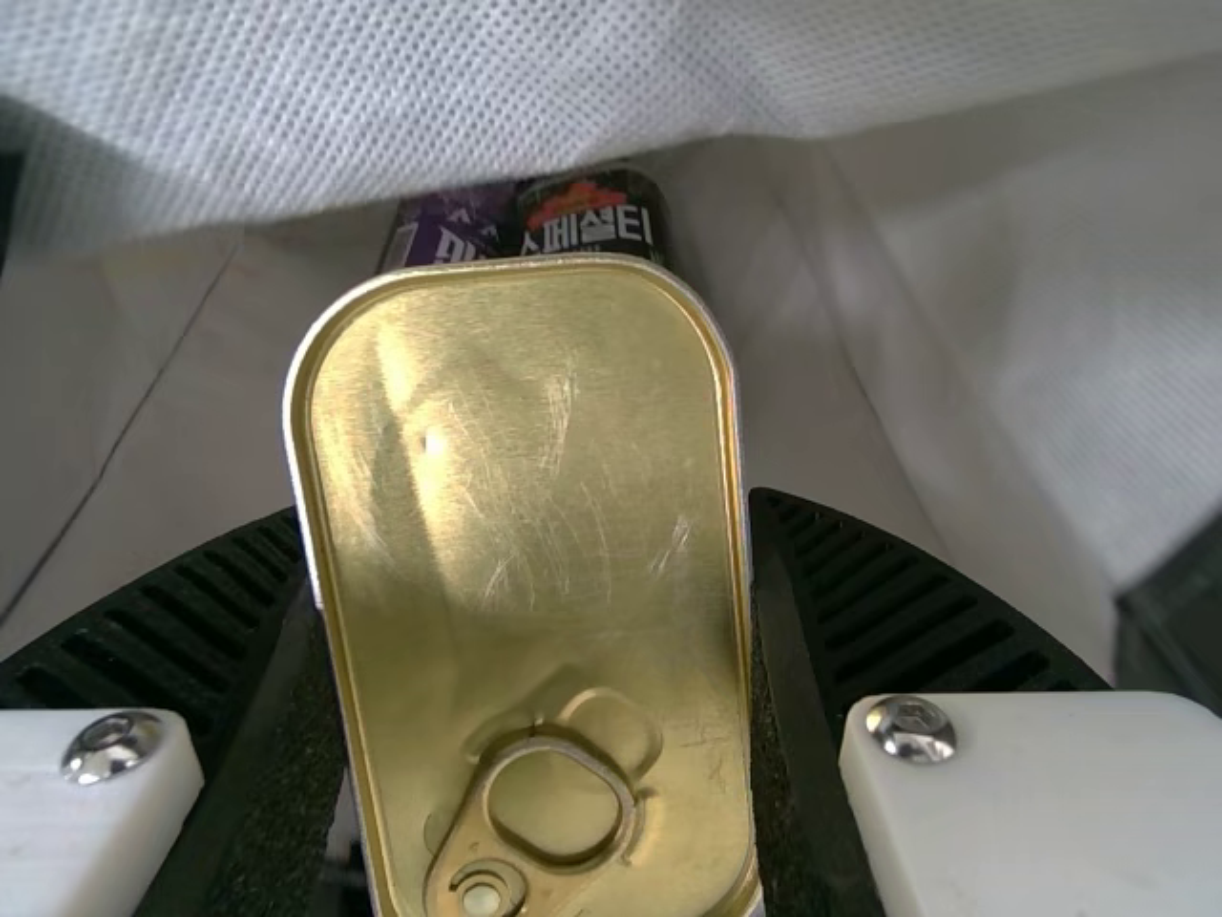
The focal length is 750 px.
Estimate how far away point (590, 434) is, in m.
0.094
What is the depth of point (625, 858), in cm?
9.8
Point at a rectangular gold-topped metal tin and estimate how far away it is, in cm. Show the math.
Position in the image: (516, 459)
Edge pixels: (323, 611), (749, 576)
Size in the image = √((749 - 323)² + (611 - 576)²) = 427 px
True size ≈ 5.3 cm
Distance = focal length × true size / size in the image = 750 × 5.3 / 427 = 9.3 cm
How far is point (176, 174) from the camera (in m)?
0.089
